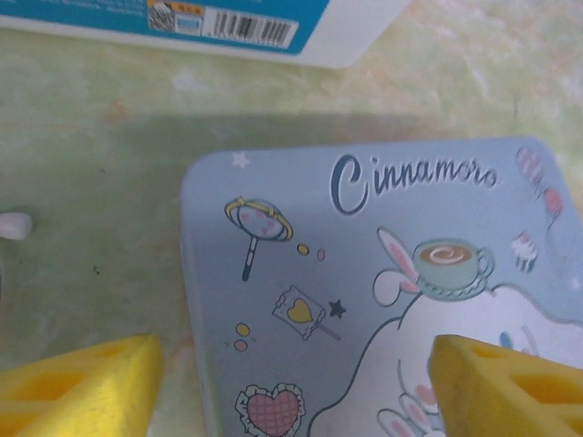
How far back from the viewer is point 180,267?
173 mm

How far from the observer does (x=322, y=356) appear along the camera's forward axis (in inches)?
4.27

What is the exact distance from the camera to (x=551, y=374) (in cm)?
7.0

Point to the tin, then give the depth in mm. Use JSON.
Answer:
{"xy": [383, 300], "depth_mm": 120}

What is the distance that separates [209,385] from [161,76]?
16.7 centimetres

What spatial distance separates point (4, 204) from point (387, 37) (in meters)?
0.261

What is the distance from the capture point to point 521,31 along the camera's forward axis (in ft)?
1.082

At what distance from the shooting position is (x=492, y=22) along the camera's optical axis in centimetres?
31.8

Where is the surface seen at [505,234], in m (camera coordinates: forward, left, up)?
(0.147, -0.088, -0.007)

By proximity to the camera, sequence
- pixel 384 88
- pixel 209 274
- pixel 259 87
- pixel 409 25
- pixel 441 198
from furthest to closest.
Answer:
pixel 409 25, pixel 384 88, pixel 259 87, pixel 441 198, pixel 209 274

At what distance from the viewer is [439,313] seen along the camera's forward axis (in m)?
0.126

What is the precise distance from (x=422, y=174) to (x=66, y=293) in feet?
0.518

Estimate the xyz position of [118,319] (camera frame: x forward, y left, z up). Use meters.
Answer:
(0.158, 0.077, -0.045)

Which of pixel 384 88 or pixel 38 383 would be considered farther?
pixel 384 88

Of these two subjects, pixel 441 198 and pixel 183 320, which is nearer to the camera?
pixel 441 198

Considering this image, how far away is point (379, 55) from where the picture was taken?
25.8 centimetres

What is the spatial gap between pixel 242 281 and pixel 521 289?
4.44 inches

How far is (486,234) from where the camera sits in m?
0.144
